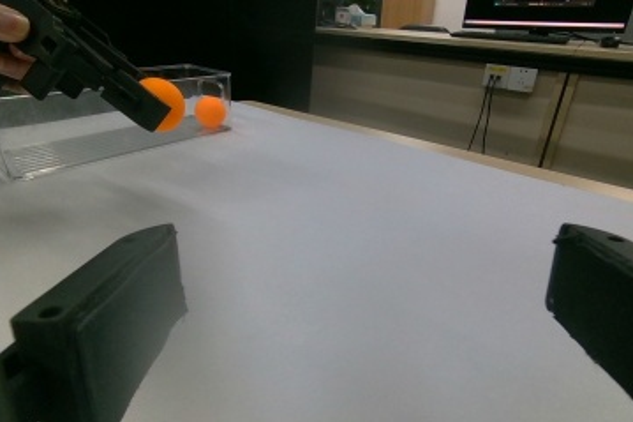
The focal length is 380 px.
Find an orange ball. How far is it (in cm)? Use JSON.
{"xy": [208, 108], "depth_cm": 47.4}
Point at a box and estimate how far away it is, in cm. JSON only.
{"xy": [44, 136], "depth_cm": 34.9}
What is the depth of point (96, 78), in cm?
24.6
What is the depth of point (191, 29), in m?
0.978
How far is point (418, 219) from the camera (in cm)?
31.0
